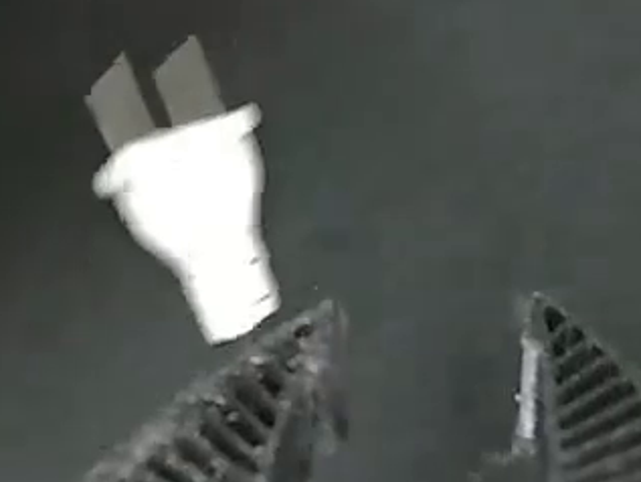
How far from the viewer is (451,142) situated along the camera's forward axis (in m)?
0.177

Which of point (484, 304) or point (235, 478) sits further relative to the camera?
point (484, 304)

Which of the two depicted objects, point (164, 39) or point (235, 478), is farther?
point (164, 39)

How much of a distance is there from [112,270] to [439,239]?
0.207 feet

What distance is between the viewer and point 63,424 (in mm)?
183

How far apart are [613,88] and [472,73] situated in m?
0.028

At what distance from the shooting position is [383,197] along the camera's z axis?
178 mm

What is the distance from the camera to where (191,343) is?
18.1cm

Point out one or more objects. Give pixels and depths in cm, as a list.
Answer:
- white plug (195, 201): 17.8 cm

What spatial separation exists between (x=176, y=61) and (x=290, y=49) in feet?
0.070

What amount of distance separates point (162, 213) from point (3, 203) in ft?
0.095

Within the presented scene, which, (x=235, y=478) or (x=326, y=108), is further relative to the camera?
(x=326, y=108)

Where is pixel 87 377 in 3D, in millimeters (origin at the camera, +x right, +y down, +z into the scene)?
(-44, 26, 182)

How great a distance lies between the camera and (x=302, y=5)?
6.83 inches

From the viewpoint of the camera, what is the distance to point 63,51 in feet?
0.572

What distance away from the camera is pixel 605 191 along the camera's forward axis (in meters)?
0.178

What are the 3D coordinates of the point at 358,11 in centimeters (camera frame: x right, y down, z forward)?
(0.7, -4.4, 17.4)

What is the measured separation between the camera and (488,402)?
0.601ft
